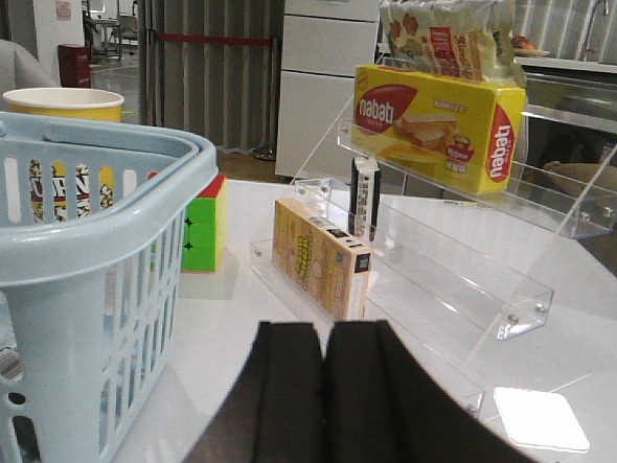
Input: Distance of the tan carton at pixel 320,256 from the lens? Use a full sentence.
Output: Looking through the camera, the tan carton at pixel 320,256 is about 0.502 m away.
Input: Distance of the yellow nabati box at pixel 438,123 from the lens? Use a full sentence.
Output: Looking through the camera, the yellow nabati box at pixel 438,123 is about 0.466 m away.
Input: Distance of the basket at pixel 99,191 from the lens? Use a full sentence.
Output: Looking through the camera, the basket at pixel 99,191 is about 0.406 m away.
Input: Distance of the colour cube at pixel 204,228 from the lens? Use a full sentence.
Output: Looking through the camera, the colour cube at pixel 204,228 is about 0.561 m away.
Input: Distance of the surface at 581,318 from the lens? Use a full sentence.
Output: Looking through the camera, the surface at 581,318 is about 0.561 m away.
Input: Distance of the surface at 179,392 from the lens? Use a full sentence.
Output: Looking through the camera, the surface at 179,392 is about 0.401 m away.
